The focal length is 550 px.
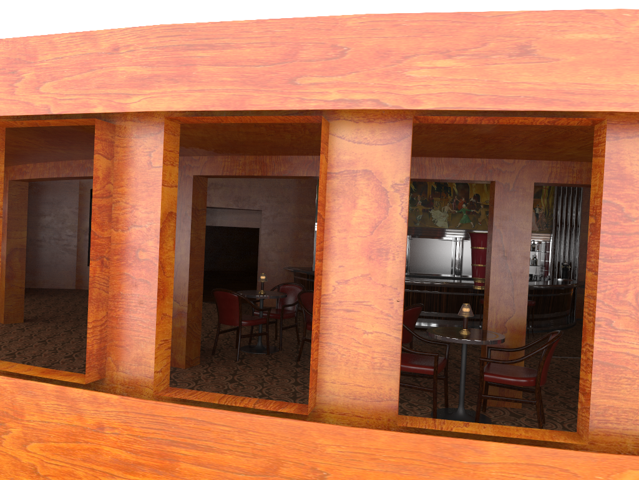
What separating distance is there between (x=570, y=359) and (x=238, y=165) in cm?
505

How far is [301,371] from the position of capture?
600cm

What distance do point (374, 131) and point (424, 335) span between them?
28.6 feet

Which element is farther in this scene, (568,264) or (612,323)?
(568,264)

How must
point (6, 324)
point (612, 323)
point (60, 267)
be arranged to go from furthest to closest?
point (60, 267)
point (6, 324)
point (612, 323)

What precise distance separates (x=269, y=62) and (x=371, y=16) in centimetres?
52

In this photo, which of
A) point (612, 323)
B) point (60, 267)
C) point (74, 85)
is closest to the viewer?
point (612, 323)

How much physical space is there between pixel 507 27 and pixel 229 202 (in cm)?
1166

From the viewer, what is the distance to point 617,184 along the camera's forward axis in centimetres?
257

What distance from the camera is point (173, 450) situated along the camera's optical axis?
9.14ft

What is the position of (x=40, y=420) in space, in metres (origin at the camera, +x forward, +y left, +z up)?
(3.04, 1.53, -0.95)

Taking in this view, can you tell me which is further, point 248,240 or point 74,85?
point 248,240

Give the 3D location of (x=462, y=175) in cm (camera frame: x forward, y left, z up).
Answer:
(506, -131, 66)

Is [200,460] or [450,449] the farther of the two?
[200,460]

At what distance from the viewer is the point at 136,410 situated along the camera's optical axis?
284 centimetres

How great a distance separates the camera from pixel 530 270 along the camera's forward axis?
14.8 m

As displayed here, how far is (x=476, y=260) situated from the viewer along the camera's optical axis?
728cm

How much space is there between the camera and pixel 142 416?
2.83 metres

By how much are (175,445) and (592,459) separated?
1.94m

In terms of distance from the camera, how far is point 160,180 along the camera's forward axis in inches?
120

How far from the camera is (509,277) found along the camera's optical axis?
5.02 m

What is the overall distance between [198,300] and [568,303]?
33.5 feet

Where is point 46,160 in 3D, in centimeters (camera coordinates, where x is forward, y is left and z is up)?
(687, 339, 108)
